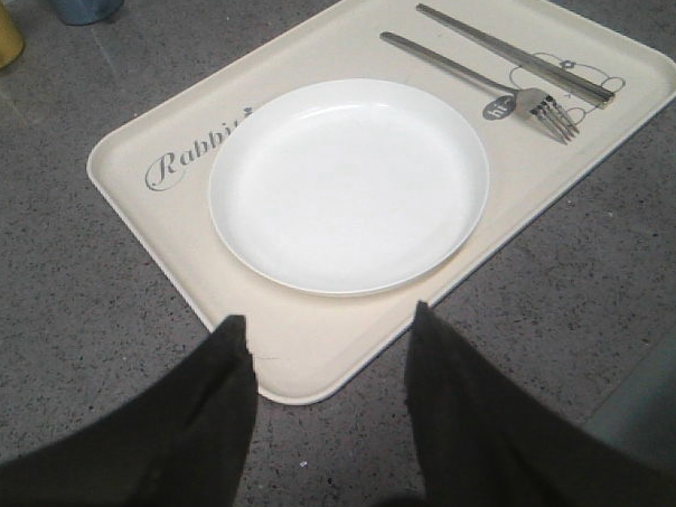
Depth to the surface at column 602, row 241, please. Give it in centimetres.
Estimated at 33 centimetres.

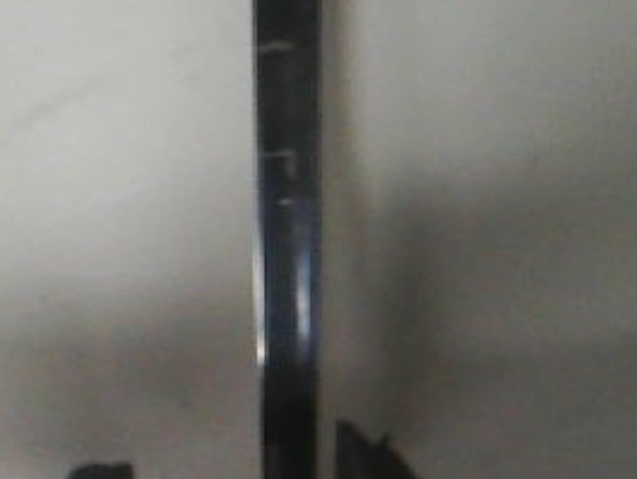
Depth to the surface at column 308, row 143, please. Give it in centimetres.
Estimated at 13 centimetres.

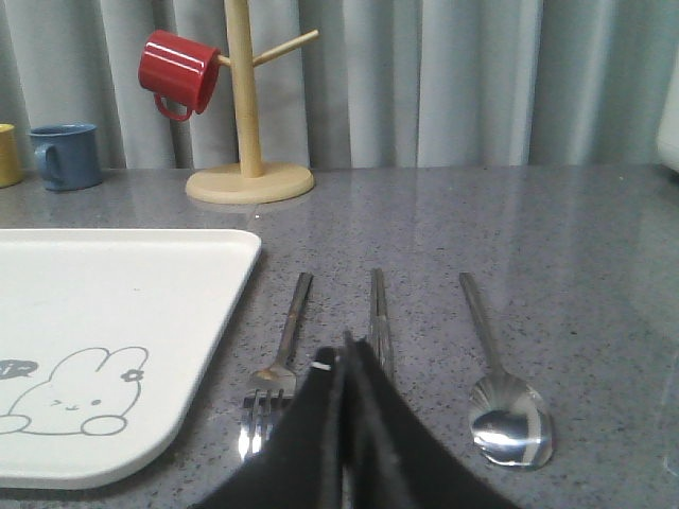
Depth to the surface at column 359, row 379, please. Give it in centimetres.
Estimated at 10 centimetres.

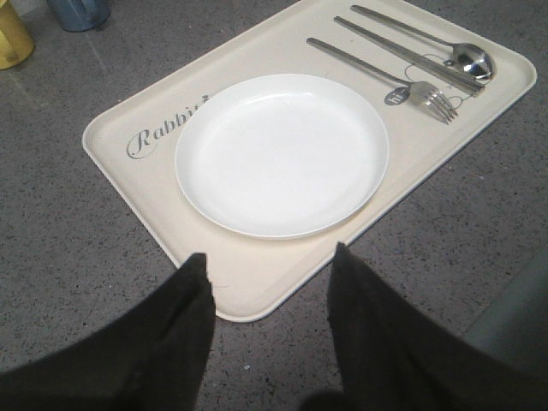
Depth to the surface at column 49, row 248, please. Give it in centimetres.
Estimated at 35 centimetres.

